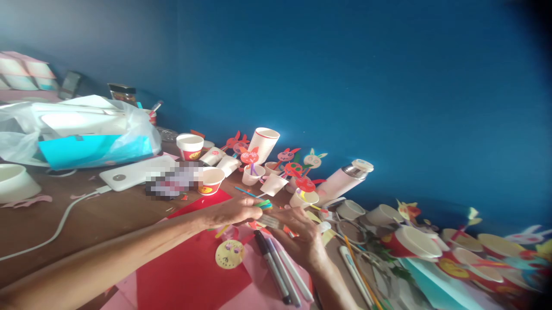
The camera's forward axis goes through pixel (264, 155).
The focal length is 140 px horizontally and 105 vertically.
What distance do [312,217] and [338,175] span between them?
0.185 meters

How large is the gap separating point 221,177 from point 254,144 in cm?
15.3

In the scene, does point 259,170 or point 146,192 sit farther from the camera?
point 259,170

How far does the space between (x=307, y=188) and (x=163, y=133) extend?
55.2 cm

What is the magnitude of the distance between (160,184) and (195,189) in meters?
0.085

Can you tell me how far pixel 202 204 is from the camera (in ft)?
1.144

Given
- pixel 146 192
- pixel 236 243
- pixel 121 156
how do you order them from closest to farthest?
pixel 236 243 → pixel 146 192 → pixel 121 156

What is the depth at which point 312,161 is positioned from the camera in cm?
42.6

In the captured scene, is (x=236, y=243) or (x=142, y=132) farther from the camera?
(x=142, y=132)

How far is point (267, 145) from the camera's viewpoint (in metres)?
0.399

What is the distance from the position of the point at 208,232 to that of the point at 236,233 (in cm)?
6.2

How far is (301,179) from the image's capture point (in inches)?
14.08

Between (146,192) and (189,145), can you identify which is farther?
(189,145)

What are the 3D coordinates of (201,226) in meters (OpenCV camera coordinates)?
(-0.093, 0.140, 0.200)

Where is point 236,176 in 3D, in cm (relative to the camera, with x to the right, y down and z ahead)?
(-9.6, 9.9, 45.7)

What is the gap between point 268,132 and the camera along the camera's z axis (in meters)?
0.394

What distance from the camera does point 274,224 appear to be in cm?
22.4

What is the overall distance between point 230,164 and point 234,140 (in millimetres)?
124

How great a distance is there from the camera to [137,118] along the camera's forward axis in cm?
35.1

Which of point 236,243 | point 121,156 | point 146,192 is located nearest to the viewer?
point 236,243

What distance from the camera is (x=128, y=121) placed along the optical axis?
1.145ft

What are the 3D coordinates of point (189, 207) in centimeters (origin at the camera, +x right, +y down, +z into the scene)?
(-18.3, 17.0, 33.0)

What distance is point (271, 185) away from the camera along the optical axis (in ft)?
1.319
